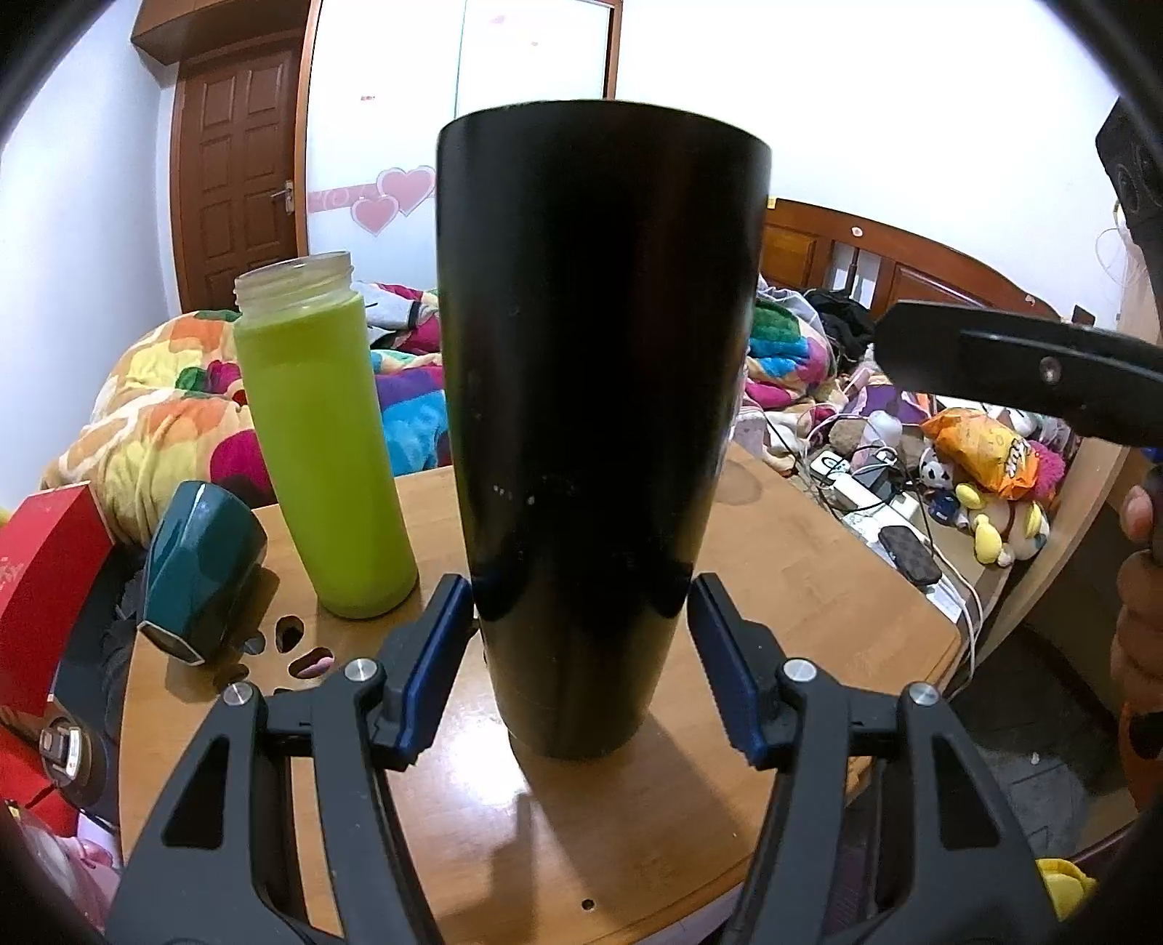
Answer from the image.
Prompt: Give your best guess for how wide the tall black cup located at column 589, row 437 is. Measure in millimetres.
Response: about 53 mm

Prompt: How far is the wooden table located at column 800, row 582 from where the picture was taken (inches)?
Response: about 10.3 in

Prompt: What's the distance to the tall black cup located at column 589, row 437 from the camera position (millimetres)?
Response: about 71 mm

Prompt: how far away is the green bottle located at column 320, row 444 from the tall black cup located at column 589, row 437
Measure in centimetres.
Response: about 14.5 cm

